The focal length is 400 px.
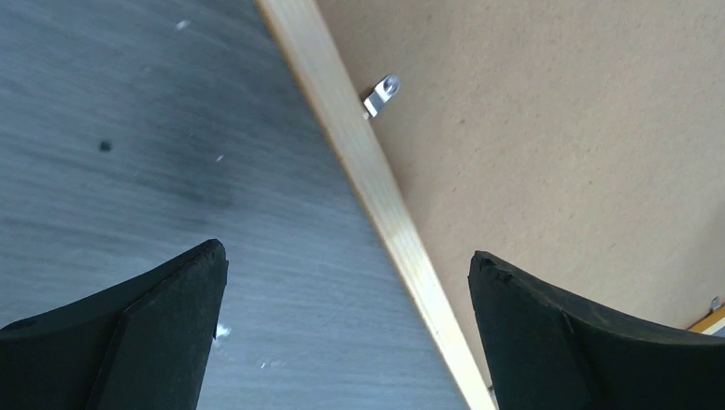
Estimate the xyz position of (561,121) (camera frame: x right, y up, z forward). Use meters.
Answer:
(0.098, 0.041, 0.199)

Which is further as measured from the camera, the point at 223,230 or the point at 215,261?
the point at 223,230

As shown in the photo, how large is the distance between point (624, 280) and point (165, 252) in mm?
290

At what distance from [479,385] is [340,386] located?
0.102m

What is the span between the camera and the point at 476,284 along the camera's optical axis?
139mm

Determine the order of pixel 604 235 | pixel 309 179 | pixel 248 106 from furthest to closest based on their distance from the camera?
pixel 604 235 → pixel 309 179 → pixel 248 106

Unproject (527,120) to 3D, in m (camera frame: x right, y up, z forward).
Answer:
(0.078, 0.040, 0.192)

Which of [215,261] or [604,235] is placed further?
[604,235]

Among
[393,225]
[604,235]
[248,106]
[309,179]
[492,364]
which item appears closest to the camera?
[492,364]

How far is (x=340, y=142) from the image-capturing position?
155 mm

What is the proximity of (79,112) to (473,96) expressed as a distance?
14.8 cm

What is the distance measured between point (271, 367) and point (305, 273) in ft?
0.191

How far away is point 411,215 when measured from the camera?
0.191 m

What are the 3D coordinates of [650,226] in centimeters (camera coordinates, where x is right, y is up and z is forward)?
(18.7, -1.4, 26.2)

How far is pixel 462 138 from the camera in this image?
0.183 metres

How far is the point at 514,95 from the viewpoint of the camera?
0.601ft

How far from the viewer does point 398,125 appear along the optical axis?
15.8 cm

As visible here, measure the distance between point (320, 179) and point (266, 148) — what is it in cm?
2.6

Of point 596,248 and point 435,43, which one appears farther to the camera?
point 596,248

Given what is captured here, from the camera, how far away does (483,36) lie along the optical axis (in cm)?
16.5

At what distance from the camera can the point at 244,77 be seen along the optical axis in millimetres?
140

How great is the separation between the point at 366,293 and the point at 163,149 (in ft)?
0.381

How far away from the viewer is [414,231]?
19.6cm
